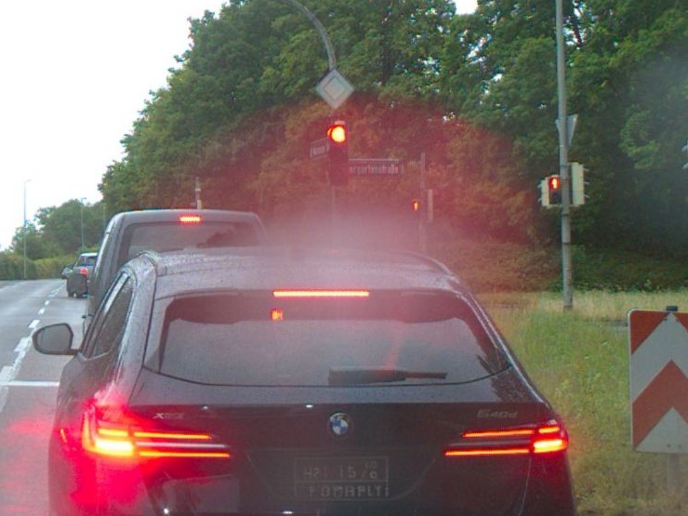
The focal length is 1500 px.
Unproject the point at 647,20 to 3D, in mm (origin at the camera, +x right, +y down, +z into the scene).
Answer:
(9833, -7398, 50781)

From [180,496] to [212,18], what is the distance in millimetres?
66070

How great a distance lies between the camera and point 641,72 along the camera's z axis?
47.5 m

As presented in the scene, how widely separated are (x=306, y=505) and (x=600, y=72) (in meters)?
43.3

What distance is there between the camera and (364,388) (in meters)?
4.89

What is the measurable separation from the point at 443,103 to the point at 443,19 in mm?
3676

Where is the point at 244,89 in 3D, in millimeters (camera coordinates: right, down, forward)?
(-4307, -6999, 65508)

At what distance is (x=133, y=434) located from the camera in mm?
4805

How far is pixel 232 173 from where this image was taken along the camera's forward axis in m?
71.4

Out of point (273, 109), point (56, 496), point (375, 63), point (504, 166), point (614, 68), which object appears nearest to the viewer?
point (56, 496)

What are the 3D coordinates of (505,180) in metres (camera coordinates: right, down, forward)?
(5.32, -2.45, 51.27)

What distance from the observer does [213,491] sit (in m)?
4.81

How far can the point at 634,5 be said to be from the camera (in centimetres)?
4745

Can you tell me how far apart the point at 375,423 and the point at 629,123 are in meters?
42.7

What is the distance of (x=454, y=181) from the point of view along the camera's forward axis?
172ft

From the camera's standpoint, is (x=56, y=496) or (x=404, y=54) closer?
(x=56, y=496)

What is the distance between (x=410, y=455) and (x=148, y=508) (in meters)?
0.85

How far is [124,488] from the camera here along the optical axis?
4.76 m

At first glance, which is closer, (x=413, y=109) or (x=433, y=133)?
(x=433, y=133)

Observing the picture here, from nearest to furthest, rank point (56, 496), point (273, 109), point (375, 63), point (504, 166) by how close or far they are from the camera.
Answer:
point (56, 496)
point (504, 166)
point (375, 63)
point (273, 109)

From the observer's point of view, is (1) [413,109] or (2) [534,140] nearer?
(2) [534,140]

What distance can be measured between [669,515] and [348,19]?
185ft

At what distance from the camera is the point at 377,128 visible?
5926 cm
